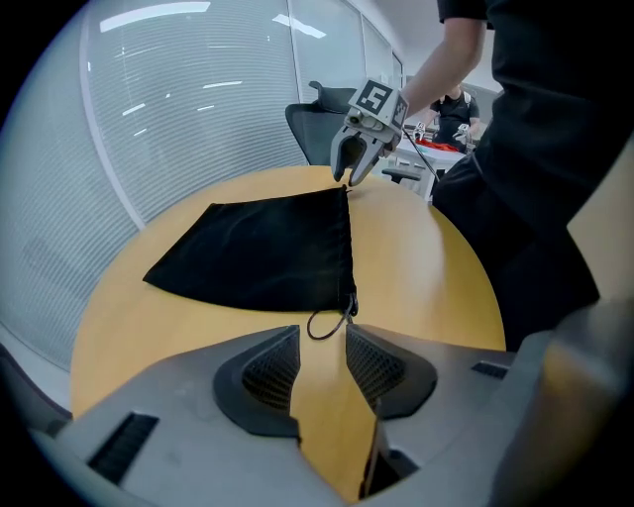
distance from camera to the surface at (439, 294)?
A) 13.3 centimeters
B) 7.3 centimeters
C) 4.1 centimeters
A
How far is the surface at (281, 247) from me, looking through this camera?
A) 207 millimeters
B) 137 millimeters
A
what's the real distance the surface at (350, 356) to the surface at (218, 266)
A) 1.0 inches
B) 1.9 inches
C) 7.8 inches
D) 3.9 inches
C
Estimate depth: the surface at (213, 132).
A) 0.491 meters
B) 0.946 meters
A
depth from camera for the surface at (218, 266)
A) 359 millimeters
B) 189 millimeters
B
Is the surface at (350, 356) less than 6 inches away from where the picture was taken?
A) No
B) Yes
B
